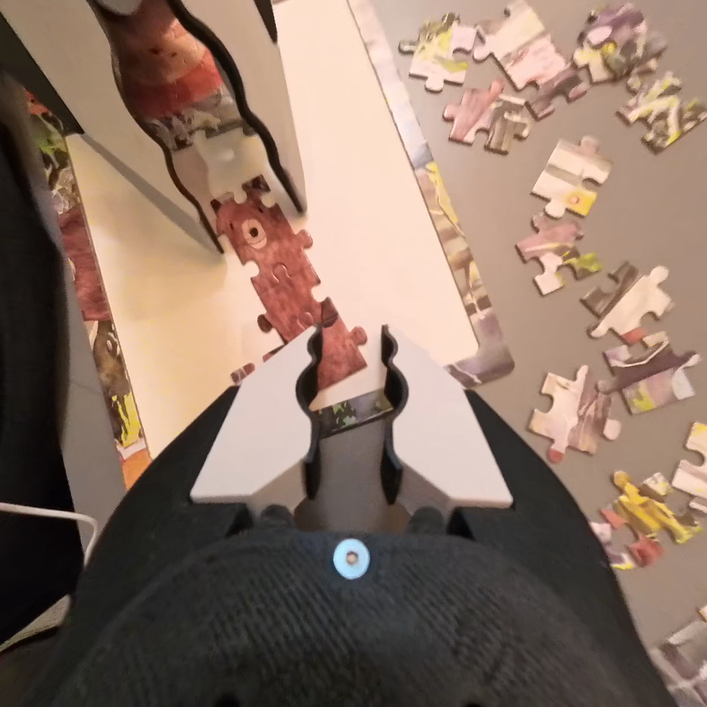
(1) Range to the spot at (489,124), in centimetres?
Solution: Roughly 16.5 centimetres.
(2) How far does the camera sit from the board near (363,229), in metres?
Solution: Approximately 0.165 metres.
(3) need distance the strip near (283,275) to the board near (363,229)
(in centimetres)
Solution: Roughly 5.1 centimetres.
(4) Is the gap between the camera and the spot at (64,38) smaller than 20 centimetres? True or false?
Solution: True
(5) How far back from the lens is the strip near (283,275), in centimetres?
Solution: 16.5 centimetres from the camera.
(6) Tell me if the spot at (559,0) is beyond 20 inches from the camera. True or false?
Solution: False
